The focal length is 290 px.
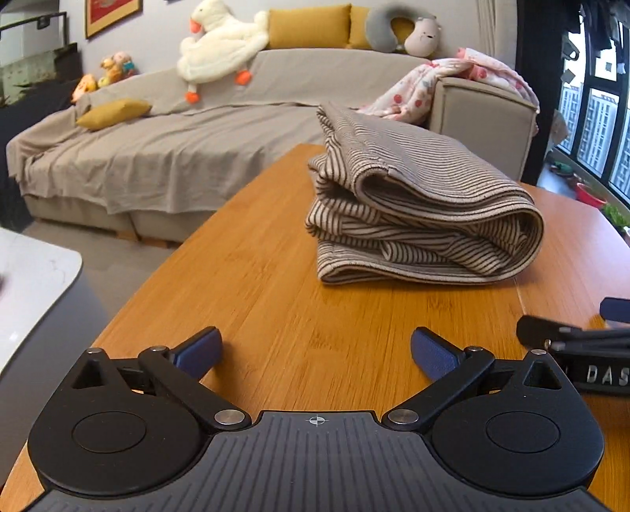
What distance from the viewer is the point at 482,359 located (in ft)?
0.275

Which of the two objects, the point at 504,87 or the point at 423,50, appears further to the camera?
the point at 423,50

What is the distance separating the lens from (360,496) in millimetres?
40

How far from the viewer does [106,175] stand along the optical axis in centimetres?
86.9

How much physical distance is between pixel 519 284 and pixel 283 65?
4.269ft

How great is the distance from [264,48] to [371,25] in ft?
1.693

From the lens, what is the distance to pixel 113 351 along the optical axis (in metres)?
0.142

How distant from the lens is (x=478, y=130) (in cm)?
54.9

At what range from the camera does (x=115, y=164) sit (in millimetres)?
838

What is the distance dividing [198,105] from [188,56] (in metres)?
0.286

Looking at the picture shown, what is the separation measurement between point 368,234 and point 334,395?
0.103m

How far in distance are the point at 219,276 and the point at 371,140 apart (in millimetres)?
138

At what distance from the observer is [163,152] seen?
0.779 m

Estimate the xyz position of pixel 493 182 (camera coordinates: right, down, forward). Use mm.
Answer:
(119, -53, 165)

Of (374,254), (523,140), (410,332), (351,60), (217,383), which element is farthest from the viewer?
(351,60)

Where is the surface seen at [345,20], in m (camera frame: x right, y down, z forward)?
(0.143, -1.121, 1.016)

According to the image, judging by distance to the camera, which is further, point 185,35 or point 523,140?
point 185,35

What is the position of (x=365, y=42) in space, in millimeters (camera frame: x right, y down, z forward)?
(221, -956, 1003)

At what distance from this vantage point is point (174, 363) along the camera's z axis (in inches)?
3.63

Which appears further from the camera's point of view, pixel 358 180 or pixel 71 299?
pixel 71 299

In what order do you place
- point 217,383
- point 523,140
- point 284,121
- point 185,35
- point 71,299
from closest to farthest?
1. point 217,383
2. point 71,299
3. point 523,140
4. point 284,121
5. point 185,35

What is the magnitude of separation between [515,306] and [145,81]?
1.879 metres

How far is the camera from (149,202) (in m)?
0.896
